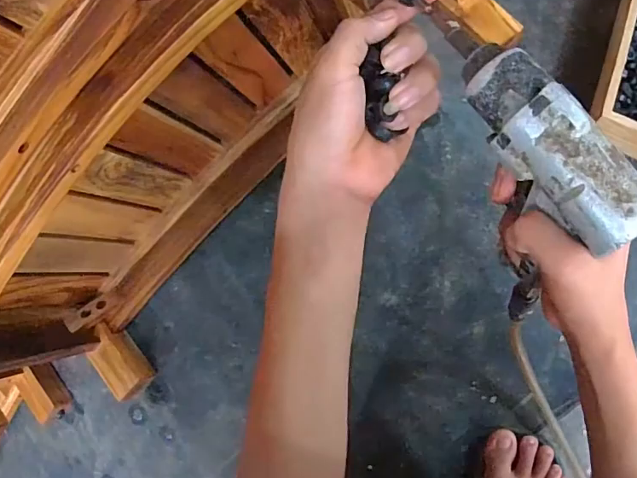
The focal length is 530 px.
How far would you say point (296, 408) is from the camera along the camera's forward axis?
12.12 inches

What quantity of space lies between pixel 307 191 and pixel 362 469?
0.386 metres

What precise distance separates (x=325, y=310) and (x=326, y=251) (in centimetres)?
3.6

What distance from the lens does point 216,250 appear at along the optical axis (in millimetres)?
609

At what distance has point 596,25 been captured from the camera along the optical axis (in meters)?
0.533

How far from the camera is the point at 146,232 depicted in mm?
581

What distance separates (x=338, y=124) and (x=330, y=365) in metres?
0.145

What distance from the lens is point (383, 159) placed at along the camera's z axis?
30.6cm

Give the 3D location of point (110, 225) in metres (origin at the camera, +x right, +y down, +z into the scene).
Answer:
(-0.227, -0.021, 0.539)

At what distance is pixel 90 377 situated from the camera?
64.7cm

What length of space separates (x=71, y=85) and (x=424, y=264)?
15.68 inches

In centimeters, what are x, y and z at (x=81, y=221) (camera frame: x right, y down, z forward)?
(-24.5, -2.6, 50.3)

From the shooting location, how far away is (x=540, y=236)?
0.898 ft

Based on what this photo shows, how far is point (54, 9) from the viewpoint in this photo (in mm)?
276

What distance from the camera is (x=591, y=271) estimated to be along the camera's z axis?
0.263 m

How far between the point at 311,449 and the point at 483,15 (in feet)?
1.509

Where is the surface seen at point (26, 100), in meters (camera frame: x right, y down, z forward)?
(-0.188, -0.093, 0.288)
